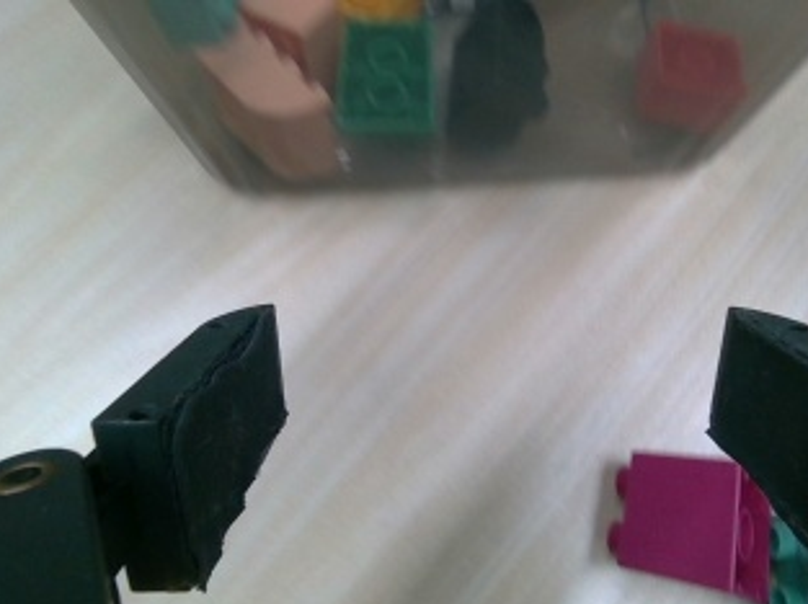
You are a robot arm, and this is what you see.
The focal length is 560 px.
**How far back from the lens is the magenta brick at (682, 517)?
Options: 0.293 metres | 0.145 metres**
0.145 metres

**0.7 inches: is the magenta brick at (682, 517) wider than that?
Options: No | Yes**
Yes

